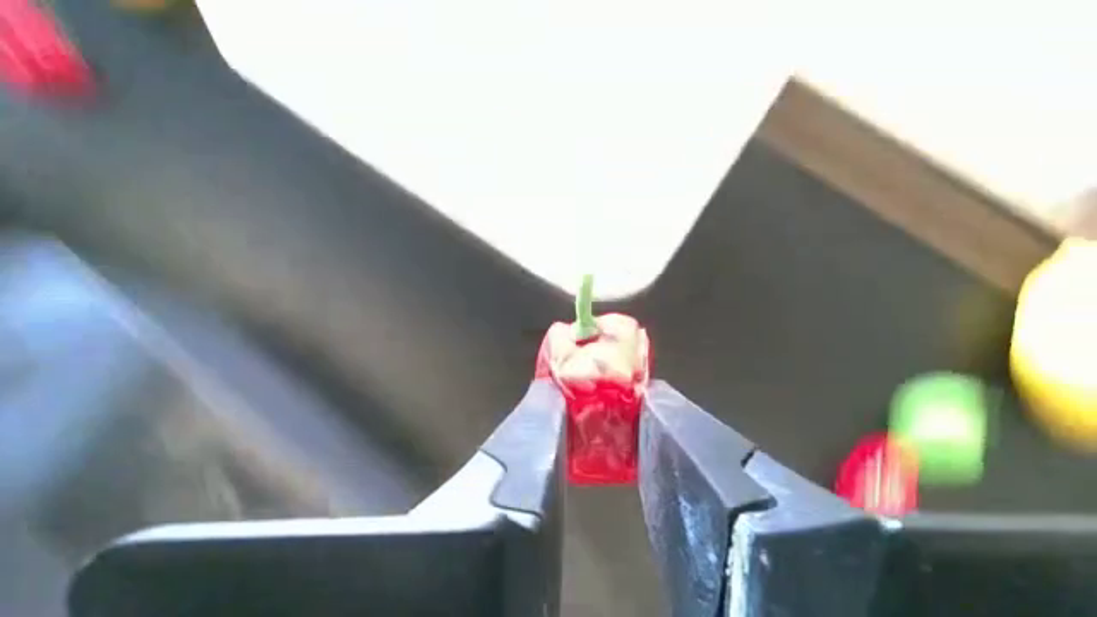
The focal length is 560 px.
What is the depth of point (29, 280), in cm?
28.2
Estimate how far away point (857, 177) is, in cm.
28.8
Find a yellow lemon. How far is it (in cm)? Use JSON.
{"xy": [1053, 350], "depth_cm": 24.1}
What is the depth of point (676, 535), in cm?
7.8
